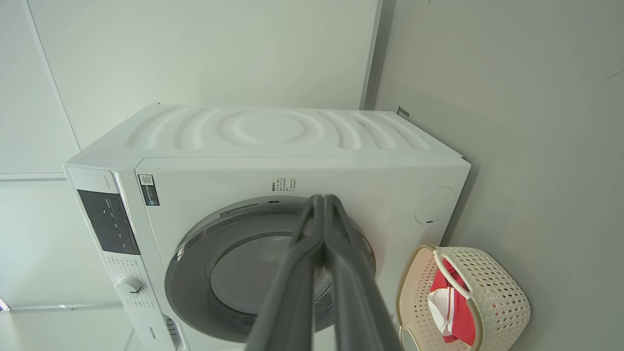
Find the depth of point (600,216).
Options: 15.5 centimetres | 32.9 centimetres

32.9 centimetres

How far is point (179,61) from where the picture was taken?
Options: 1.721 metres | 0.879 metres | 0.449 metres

0.879 metres

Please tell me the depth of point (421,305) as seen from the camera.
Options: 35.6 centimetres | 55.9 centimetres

55.9 centimetres

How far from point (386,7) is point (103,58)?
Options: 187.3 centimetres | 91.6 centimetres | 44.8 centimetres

91.6 centimetres

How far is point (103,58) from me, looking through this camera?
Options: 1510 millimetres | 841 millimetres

841 millimetres

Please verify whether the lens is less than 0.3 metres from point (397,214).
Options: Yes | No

No

